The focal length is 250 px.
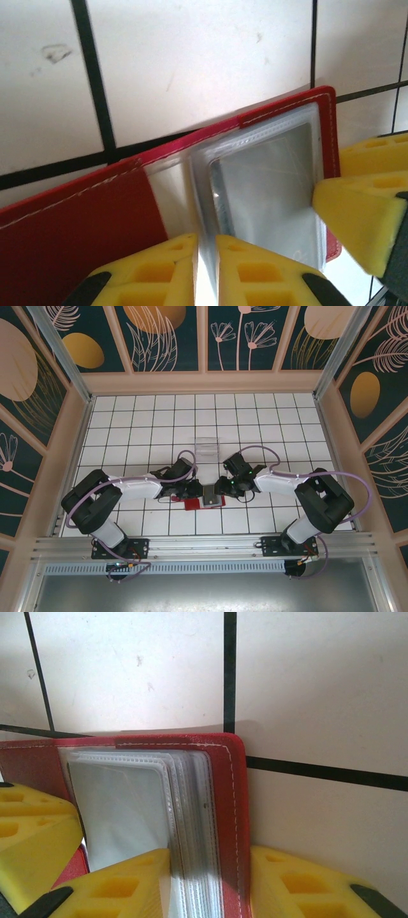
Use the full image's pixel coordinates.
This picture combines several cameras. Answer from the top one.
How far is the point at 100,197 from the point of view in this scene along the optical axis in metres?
0.074

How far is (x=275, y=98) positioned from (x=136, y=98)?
2.47 inches

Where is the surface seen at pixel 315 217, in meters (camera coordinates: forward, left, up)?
(0.130, -0.059, -0.033)

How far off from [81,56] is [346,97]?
0.138 m

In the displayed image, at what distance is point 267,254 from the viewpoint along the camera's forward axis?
0.073m

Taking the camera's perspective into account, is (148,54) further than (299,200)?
No

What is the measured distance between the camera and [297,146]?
0.113 m

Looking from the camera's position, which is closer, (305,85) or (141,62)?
(141,62)

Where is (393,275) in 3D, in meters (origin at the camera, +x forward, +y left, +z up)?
(0.089, -0.068, -0.043)

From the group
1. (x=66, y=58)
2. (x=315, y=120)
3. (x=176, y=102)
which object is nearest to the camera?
(x=66, y=58)

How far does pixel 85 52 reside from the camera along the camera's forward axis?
0.068 m

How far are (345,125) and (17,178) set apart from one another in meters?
0.159

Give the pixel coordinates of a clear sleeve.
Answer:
[200, 209]

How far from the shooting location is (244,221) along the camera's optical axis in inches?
4.09

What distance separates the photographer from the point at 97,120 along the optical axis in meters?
0.073

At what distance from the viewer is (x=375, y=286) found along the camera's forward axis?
0.238 m

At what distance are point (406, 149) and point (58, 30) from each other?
150 millimetres

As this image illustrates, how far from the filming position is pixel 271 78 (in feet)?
0.353
